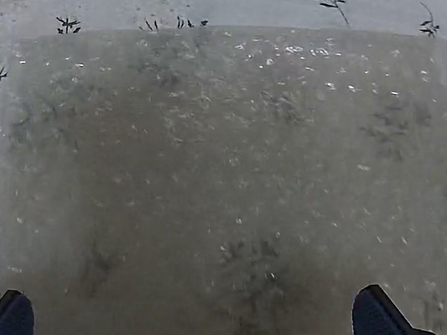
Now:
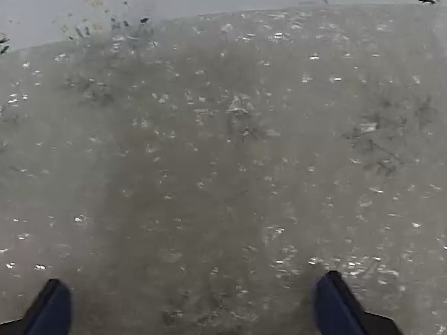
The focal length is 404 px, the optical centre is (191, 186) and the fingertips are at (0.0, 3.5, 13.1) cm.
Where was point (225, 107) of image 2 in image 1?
[274, 99]
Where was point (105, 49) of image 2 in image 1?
[172, 41]
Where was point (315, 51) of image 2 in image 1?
[344, 66]
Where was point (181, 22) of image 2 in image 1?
[237, 28]
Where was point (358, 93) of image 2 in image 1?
[374, 100]
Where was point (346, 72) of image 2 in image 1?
[366, 85]
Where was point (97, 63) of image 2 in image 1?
[165, 51]
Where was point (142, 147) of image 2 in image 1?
[205, 123]
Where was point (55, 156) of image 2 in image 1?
[128, 123]
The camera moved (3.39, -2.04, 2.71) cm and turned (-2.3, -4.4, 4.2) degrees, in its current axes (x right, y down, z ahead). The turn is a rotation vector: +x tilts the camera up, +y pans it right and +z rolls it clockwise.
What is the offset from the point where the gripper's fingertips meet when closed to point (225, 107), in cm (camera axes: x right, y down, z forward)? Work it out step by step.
In image 1: (274, 99)
Lens distortion: small
With the camera's turn undone = (274, 99) rotated by (2.3, 4.4, -4.2) degrees = (300, 73)
Disparity in x = 300 − 225 = 75 px
Pixels from centre = 300 − 191 = 109 px
Depth = (focal length × move right − pixels from centre × move ahead) / disparity = (404 × 3.39 − 109 × 2.71) / 75 = (1369.56 − 295.39) / 75 = 1074.17 / 75 = 14.3 cm
Right of the camera = (x − centre x) × depth / focal length = (225 − 191) × 14.3 / 404 = 1.2 cm
Down from the camera = (y − centre y) × depth / focal length = (107 − 186) × 14.3 / 404 = -2.8 cm
Offset = (right, down, depth) − fingertips = (1.2, -2.8, 14.3) − (0.0, 3.5, 13.1) = (1.2, -6.3, 1.2) cm
Between the fingers? no
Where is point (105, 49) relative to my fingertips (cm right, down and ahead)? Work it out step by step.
In image 1: (172, 41)
Lens distortion: large, but it has little effect on this depth
With the camera's turn undone = (172, 41) rotated by (2.3, 4.4, -4.2) degrees = (192, 23)
Disparity in x = 192 − 105 = 87 px
Pixels from centre = 192 − 191 = 1 px
Depth = (focal length × move right − pixels from centre × move ahead) / disparity = (404 × 3.39 − 1 × 2.71) / 87 = (1369.56 − 2.71) / 87 = 1366.85 / 87 = 15.7 cm
Right of the camera ≈ -3.5 cm
Down from the camera ≈ -5.6 cm
Offset = (right, down, depth) − fingertips = (-3.5, -5.6, 15.7) − (0.0, 3.5, 13.1) = (-3.5, -9.1, 2.6) cm
Between the fingers? no
